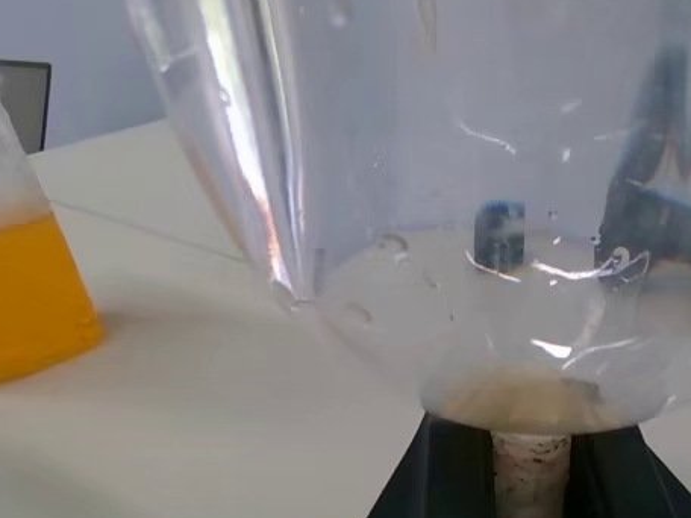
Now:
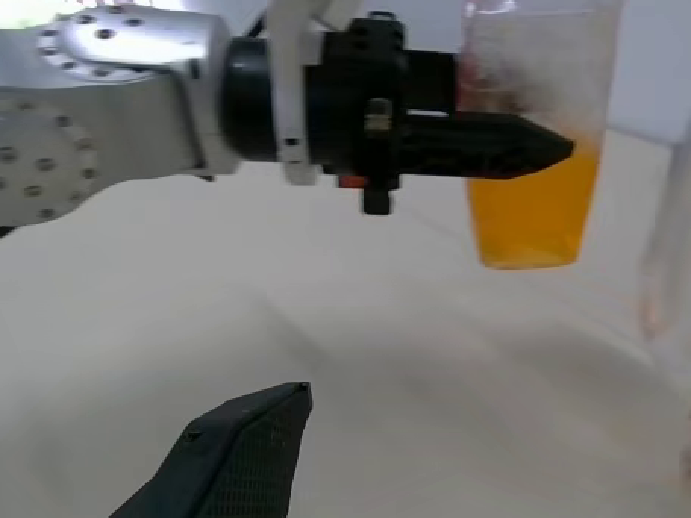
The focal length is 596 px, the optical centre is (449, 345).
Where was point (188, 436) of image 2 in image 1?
on the gripper
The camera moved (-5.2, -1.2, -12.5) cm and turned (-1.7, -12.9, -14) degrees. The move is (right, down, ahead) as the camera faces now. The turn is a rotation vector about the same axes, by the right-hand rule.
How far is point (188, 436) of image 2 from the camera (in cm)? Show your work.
Match in image 1: it moves with the camera, so can't triangulate
Depth by eye ≈ 7.4 cm
